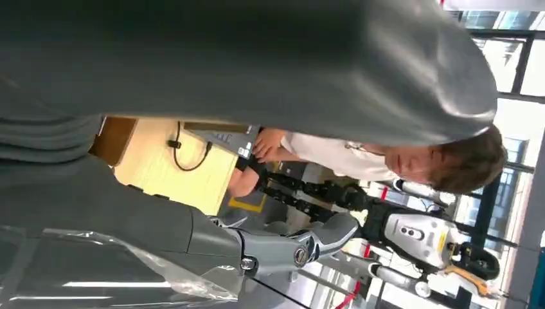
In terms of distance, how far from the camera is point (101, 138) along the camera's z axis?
32.3 centimetres

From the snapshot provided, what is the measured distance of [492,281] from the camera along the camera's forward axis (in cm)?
144.7

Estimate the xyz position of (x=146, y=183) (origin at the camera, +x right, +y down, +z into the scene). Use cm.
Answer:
(-22.9, 5.0, 50.4)

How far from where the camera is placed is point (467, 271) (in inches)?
57.48

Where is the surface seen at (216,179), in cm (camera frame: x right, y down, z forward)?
(-13.6, 5.7, 67.1)

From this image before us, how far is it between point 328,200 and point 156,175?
4.976ft

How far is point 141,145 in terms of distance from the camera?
47.3 centimetres

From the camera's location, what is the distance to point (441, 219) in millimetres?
1536

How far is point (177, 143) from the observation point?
0.530 m

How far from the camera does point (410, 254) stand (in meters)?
1.561

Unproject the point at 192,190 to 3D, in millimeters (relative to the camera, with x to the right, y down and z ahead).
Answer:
(-177, 75, 613)

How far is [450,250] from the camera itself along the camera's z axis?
148.6 centimetres

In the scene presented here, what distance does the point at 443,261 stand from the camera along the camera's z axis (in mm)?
1483
